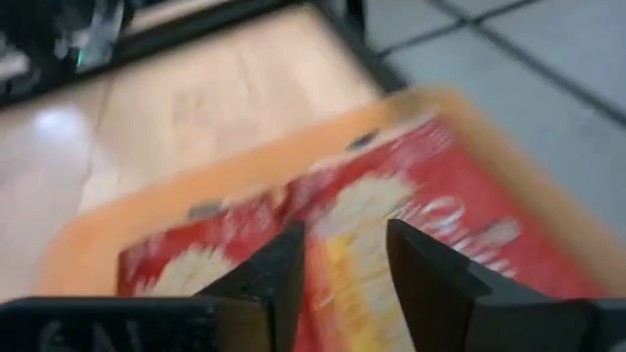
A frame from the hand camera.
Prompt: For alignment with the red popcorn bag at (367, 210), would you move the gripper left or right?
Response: right

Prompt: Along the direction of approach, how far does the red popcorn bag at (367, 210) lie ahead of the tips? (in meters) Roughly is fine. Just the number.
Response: 0.04

